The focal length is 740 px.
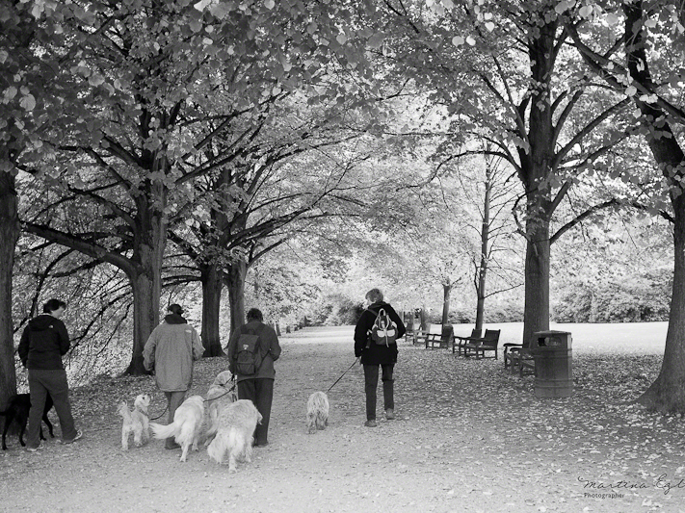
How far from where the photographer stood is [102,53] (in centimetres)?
1183

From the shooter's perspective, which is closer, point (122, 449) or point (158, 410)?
point (122, 449)

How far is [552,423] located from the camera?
993 cm

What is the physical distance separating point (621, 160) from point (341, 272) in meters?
15.0

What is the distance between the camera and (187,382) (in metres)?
9.28

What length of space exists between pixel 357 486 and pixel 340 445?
2012 millimetres

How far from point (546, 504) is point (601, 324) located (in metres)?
48.4

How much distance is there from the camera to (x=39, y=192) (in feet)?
56.4

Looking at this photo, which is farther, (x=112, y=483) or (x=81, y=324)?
(x=81, y=324)

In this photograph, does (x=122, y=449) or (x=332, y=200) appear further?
(x=332, y=200)

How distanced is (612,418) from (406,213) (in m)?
12.9

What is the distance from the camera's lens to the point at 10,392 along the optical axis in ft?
33.1

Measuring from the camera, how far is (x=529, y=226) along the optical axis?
571 inches

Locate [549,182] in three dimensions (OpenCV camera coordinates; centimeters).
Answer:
(277, -99, 986)

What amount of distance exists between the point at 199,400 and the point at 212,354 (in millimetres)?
16654

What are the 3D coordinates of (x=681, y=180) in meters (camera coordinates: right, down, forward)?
(4.37, -0.98, 9.51)

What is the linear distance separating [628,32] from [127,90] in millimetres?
7022

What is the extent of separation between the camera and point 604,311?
54.4 meters

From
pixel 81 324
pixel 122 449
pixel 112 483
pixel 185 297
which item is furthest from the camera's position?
pixel 185 297

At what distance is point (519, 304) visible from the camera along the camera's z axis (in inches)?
2268

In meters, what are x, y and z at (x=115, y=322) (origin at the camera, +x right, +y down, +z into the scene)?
(-8.37, 2.45, 27.22)

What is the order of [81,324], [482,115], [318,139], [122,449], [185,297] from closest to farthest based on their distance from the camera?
[122,449], [482,115], [318,139], [81,324], [185,297]

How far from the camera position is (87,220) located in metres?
18.0
